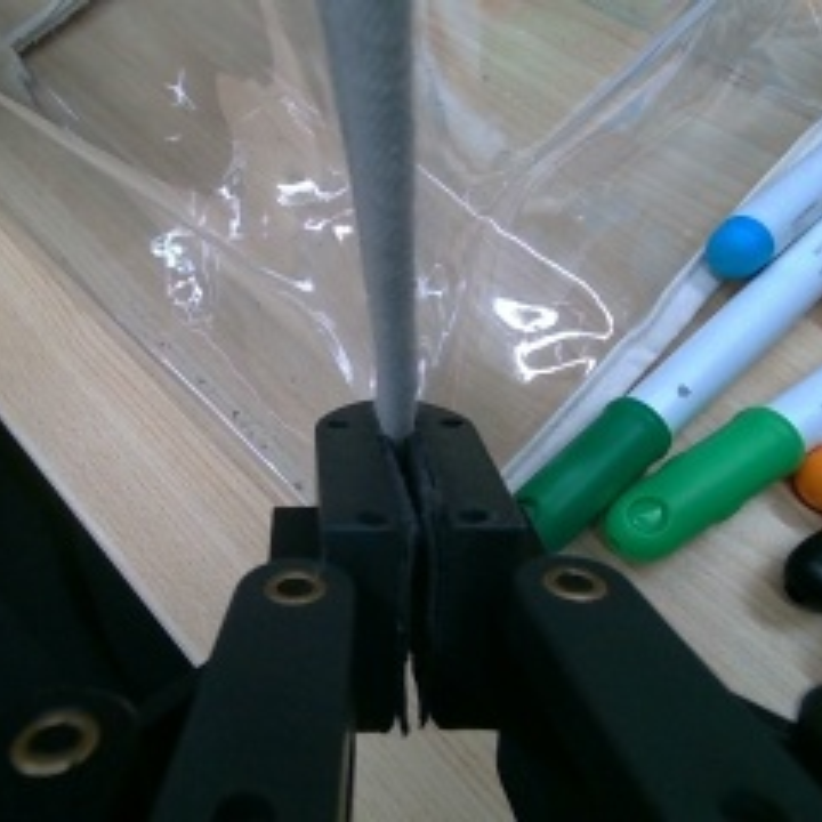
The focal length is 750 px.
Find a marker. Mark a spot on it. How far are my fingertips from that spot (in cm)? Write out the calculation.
Where the fingertips would meet: at (383, 454), depth ≈ 11.2 cm
Marker: at (625, 440), depth ≈ 16.7 cm
Ahead = object depth − fingertip depth = 16.7 − 11.2 = 5.5 cm
Right of the fingertips ≈ 5.9 cm
Down from the fingertips ≈ 0.0 cm
Straight-line distance = √(ahead² + right² + down²) = √(5.5² + 5.9² + 0.0²) = 8.1 cm
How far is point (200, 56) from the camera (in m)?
0.262
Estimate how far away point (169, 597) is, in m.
0.176
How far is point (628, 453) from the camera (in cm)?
16.6
